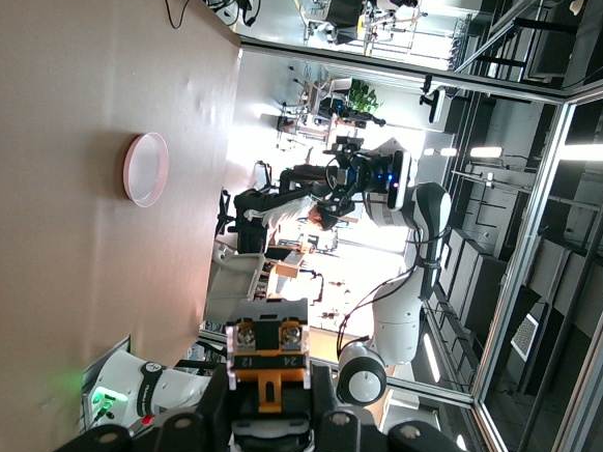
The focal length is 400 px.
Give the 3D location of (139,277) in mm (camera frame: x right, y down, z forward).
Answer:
(-447, 141, 1096)

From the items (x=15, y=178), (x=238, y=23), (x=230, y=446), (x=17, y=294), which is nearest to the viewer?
(x=230, y=446)

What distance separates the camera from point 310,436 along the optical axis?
0.446 ft

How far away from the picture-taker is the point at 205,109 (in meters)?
1.324

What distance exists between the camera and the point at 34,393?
763 millimetres

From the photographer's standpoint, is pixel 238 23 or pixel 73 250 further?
pixel 238 23

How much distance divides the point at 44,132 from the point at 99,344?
21.25 inches

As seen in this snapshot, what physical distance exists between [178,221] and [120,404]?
1.845 feet

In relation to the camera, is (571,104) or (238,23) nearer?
(571,104)

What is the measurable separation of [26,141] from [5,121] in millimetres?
47

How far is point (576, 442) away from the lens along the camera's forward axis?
95.7 cm

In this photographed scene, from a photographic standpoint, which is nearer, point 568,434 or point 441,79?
point 568,434

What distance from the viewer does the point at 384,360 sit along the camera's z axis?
2.717 feet

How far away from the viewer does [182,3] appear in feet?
3.421

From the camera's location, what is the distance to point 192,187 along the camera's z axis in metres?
1.339

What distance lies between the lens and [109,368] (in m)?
0.978

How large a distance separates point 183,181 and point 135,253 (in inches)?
12.25

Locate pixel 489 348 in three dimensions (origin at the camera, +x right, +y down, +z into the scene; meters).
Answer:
(0.705, 0.460, 1.490)

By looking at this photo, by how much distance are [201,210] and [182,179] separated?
235 mm

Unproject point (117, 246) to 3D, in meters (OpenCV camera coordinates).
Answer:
(-0.443, 0.049, 0.960)

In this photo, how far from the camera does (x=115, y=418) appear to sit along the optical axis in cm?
95.6

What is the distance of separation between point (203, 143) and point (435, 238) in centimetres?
88.7

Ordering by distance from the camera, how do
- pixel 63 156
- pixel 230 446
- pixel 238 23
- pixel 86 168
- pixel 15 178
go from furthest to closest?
pixel 238 23
pixel 86 168
pixel 63 156
pixel 15 178
pixel 230 446
